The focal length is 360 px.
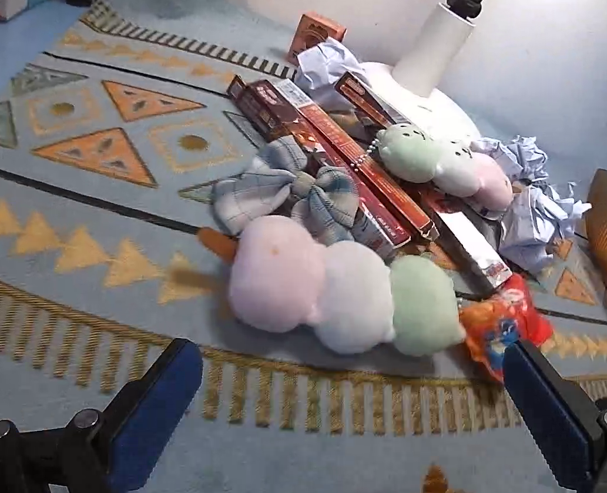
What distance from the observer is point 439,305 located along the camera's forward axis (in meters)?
0.161

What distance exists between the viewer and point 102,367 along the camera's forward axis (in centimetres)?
12.2

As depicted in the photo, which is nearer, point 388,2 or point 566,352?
point 566,352

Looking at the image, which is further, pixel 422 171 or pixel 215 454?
pixel 422 171

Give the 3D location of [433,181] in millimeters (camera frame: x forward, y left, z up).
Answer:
(236, -90, 45)

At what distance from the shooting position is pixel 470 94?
0.424 meters

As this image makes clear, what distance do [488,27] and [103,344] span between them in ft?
1.611

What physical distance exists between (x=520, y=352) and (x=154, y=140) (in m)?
0.216

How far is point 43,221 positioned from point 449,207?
0.822ft

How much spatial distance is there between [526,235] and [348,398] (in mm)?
185

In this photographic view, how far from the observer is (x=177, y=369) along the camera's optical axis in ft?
0.310

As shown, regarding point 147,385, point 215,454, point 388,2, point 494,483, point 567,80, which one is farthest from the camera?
point 567,80

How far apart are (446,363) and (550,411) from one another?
0.116m

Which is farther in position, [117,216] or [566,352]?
[566,352]

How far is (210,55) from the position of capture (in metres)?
0.286

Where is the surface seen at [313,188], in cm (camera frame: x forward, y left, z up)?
(18.9, -0.5, 3.1)

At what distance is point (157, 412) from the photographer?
0.081m

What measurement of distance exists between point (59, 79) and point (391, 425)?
309mm

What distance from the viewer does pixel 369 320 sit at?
151mm

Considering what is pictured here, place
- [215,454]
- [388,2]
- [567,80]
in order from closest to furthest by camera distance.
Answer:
1. [215,454]
2. [388,2]
3. [567,80]

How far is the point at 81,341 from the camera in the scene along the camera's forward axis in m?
0.125

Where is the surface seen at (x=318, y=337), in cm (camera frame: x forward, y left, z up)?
(16.5, -0.6, -4.3)

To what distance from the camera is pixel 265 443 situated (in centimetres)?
12.8
